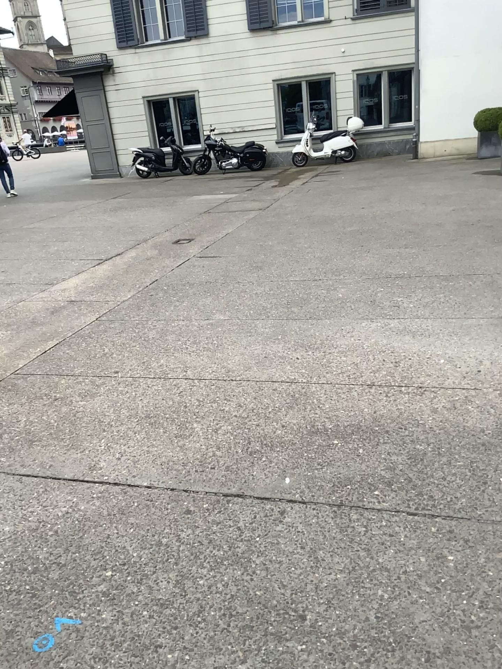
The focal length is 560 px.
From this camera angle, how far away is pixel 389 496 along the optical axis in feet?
7.64

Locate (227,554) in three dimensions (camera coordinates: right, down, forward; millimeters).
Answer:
(-86, 872, 2137)

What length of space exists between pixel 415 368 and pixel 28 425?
2354mm

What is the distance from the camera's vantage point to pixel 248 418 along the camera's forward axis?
3064 mm

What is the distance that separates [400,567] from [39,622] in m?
1.28

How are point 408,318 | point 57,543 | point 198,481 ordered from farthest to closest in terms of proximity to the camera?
point 408,318 → point 198,481 → point 57,543

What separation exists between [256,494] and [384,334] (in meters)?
1.90

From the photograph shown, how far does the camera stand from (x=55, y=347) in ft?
14.6

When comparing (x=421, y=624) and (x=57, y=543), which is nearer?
(x=421, y=624)

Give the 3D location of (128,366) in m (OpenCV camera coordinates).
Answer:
(-0.87, 0.28, 3.96)

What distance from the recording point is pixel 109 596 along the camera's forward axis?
2.03 metres

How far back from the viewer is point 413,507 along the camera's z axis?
225 centimetres

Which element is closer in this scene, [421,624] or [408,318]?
[421,624]

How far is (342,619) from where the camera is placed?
180 cm

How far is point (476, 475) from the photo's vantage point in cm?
238

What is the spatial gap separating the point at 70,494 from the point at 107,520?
312mm

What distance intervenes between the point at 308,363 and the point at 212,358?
2.31 feet

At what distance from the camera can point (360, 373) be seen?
3422 millimetres

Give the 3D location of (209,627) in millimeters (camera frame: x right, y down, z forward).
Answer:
(-135, 994, 1842)

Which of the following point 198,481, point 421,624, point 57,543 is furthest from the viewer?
point 198,481

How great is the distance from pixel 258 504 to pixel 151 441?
0.82 metres

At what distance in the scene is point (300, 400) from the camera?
126 inches
